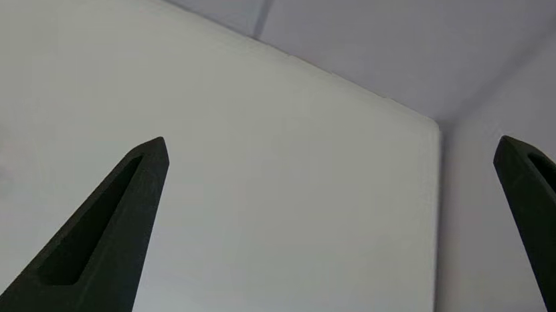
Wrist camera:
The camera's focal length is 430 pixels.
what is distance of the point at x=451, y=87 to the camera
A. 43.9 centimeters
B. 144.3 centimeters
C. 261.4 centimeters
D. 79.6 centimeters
D.

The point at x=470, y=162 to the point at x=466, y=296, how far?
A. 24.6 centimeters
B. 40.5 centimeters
A.

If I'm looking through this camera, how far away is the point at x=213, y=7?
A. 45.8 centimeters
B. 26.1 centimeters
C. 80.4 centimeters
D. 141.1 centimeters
C.

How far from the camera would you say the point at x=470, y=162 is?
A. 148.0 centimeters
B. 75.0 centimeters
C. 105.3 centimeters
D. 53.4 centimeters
B.

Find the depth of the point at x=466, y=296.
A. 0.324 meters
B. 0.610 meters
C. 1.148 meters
B.

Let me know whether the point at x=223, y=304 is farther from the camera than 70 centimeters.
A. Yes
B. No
B.

